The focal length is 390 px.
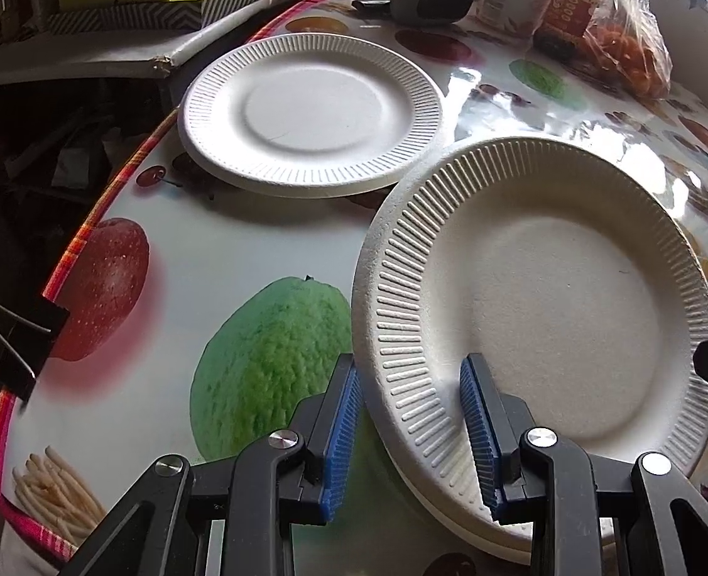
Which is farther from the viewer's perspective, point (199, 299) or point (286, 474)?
point (199, 299)

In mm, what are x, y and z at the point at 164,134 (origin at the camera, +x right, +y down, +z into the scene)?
(-127, -97, 217)

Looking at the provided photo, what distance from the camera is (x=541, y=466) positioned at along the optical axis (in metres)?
0.068

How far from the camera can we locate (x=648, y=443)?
11.3 centimetres

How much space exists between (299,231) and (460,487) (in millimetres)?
134

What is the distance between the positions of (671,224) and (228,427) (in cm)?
22.0

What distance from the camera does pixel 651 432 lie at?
116 mm

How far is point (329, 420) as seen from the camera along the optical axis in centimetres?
8.9

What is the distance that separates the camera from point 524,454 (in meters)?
0.072

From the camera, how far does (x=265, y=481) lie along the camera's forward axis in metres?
0.069

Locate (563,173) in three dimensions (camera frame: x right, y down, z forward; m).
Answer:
(0.096, -0.053, 0.154)

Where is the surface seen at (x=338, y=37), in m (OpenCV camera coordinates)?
(-0.018, -0.197, 0.261)

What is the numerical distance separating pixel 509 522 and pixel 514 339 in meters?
0.079

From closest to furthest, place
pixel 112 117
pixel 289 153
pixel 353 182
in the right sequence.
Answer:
1. pixel 353 182
2. pixel 289 153
3. pixel 112 117

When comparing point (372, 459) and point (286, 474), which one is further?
point (372, 459)

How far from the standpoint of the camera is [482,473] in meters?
0.079

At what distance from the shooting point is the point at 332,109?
0.766 ft

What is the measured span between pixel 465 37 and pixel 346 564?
1.578 ft

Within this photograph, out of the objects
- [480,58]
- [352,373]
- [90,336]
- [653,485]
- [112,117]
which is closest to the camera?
[653,485]

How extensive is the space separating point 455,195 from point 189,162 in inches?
6.02

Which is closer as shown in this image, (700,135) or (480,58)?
(480,58)

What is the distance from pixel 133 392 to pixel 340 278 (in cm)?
10.4

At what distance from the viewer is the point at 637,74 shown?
360 millimetres
